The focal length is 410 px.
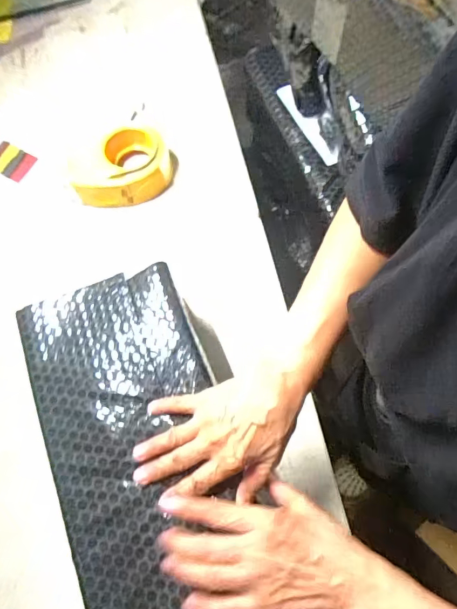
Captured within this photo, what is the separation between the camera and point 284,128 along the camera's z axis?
62.5 cm

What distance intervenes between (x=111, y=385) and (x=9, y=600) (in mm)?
311

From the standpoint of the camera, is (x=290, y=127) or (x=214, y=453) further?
(x=290, y=127)

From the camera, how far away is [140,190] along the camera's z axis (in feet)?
1.964

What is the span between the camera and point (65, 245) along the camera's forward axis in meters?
0.626

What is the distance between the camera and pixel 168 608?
0.344m

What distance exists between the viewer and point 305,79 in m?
0.553

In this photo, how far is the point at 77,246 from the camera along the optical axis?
63.1cm

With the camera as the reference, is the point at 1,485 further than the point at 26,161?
No

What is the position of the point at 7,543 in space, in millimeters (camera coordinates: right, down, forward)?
(-275, 297, 497)

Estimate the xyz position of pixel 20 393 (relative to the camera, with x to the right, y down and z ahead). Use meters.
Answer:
(-0.290, 0.125, 0.563)

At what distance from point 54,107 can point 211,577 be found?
2.363 ft

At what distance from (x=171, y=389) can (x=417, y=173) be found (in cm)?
28.7

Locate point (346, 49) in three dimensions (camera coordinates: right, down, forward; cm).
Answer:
(12.4, -26.7, 43.2)

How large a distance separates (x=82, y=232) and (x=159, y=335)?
0.974 ft

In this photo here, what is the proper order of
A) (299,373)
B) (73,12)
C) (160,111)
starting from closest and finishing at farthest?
(299,373), (160,111), (73,12)

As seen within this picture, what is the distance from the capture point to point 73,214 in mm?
625

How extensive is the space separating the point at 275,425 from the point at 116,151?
47.4cm

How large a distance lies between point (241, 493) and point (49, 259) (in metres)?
0.453

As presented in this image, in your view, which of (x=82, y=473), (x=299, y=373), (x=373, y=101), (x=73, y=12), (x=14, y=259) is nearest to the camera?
(x=299, y=373)

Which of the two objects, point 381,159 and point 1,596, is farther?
point 1,596

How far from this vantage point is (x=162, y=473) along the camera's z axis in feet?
1.222

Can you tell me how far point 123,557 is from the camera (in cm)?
36.4
